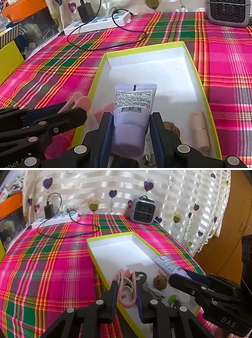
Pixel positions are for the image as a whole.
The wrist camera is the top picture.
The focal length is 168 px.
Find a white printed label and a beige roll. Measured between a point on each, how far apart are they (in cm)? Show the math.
White printed label: pixel (133, 99), depth ≈ 12.8 cm
Beige roll: pixel (199, 132), depth ≈ 16.1 cm
Gap across the image ≈ 8.3 cm
Depth gap = 16.1 - 12.8 = 3.3 cm
Straight-line distance = sqrt(gap across the image^2 + depth gap^2) = sqrt(8.3^2 + 3.3^2) = 8.9 cm
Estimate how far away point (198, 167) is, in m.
0.063
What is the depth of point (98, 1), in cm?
57.5
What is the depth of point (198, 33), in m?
0.367
